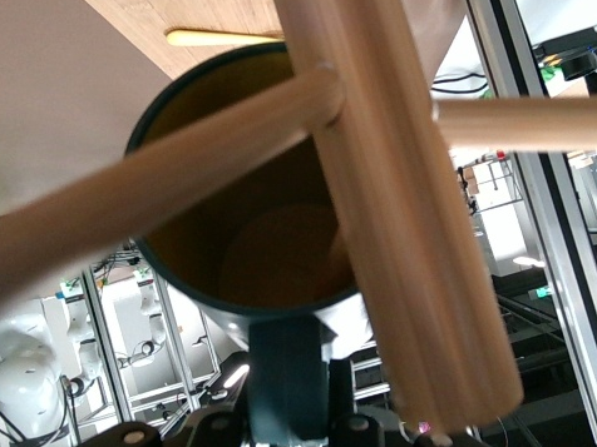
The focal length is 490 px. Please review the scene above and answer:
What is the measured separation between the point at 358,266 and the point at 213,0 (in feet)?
1.361

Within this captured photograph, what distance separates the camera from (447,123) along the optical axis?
3.41 inches

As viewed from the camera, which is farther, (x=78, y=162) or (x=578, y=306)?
(x=78, y=162)

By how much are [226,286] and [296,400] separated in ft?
0.238

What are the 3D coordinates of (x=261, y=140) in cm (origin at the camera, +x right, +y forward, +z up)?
(-0.6, 7.6, 1.3)

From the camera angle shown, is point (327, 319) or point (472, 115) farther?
point (327, 319)

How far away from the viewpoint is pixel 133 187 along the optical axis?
65 mm

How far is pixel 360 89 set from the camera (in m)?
0.085

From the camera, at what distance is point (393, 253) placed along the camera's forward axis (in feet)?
0.275

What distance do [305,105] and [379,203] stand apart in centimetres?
2.1

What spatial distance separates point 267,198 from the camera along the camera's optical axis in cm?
18.1

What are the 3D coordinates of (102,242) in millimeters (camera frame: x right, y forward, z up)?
(-25, 63, -2)

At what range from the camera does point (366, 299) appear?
0.090 metres

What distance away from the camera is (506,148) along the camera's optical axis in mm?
89

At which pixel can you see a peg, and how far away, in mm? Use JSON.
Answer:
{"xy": [116, 220], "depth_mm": 63}

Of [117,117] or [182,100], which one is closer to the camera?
[182,100]

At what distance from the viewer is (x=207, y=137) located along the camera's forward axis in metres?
0.072

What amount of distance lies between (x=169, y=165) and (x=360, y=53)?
4.0 centimetres
